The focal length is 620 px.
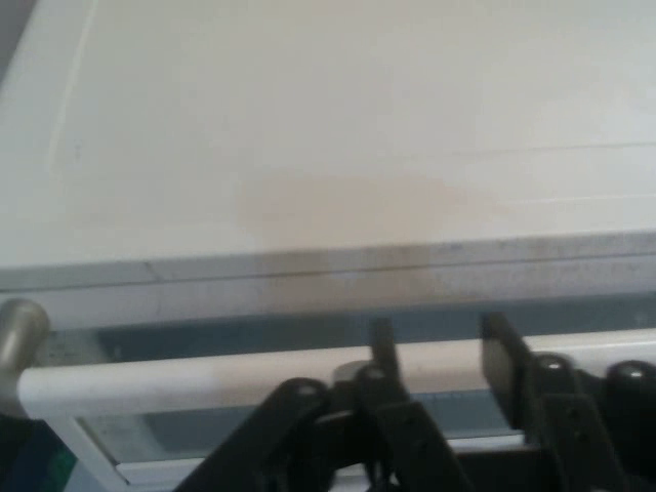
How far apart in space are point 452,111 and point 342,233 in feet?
0.332

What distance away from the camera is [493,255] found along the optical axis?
278 millimetres

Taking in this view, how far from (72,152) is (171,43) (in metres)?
0.098

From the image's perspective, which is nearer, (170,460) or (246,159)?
(246,159)

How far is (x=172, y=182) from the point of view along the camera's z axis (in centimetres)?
29.2

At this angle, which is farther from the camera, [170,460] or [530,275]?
[170,460]

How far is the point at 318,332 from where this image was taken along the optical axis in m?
0.307

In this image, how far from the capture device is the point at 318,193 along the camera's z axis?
28.8cm

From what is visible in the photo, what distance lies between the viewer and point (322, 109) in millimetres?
326

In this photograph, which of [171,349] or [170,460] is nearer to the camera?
[171,349]

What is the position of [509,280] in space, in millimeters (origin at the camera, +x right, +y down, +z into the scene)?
(84, 16, 290)

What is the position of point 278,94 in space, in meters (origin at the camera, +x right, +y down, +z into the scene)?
(-0.027, -0.081, 0.333)

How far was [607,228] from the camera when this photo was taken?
0.899ft

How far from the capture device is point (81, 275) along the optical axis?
0.881 feet

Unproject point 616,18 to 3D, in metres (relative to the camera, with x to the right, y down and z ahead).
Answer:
(0.174, -0.137, 0.378)

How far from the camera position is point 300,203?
0.933 feet

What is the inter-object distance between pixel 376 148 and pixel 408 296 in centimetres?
7.5

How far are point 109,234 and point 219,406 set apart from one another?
9.0 centimetres

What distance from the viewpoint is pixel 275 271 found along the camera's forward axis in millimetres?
275

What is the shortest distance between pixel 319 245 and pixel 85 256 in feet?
0.327

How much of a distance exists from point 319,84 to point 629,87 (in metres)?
0.167
